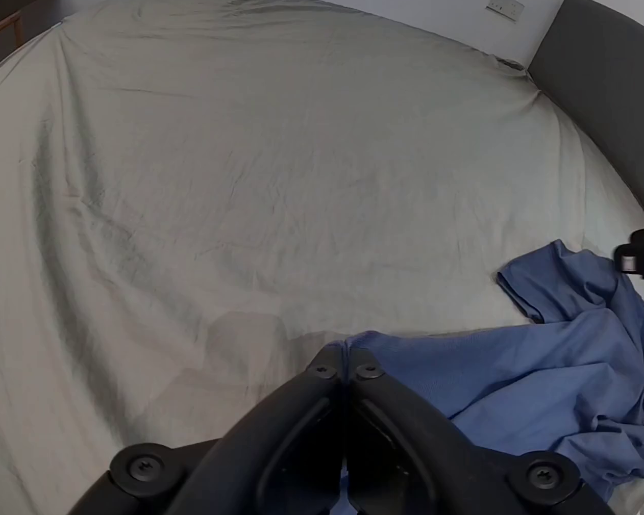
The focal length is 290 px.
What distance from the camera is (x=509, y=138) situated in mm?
451

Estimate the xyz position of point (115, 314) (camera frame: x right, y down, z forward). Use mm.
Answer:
(-154, 46, 181)

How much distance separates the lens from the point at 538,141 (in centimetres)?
48.6

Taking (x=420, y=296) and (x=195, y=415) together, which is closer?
(x=195, y=415)

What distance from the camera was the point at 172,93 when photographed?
0.331 m

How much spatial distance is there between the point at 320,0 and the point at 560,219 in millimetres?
1098

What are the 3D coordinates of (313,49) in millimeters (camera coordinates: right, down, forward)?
(-26, -422, 491)

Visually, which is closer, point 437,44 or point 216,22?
point 216,22

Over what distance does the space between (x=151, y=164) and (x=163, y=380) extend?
0.210m

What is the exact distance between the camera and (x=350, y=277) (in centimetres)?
23.7

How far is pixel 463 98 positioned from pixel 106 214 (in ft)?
2.141

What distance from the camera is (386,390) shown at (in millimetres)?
80

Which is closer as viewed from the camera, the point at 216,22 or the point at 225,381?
the point at 225,381

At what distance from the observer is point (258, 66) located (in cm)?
40.9

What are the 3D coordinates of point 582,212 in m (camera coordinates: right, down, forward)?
(0.466, -0.067, 0.376)

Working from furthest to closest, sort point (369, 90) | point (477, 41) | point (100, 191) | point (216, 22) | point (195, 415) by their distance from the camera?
point (477, 41) → point (216, 22) → point (369, 90) → point (100, 191) → point (195, 415)

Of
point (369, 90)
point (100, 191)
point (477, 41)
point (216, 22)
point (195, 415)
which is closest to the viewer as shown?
point (195, 415)

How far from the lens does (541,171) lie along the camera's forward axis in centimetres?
41.3

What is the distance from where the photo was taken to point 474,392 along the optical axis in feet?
0.618

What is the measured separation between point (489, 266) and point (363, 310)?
152 millimetres

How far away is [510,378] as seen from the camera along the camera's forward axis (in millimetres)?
195

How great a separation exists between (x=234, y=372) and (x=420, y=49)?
903 millimetres

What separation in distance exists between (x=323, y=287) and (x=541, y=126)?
73.7cm
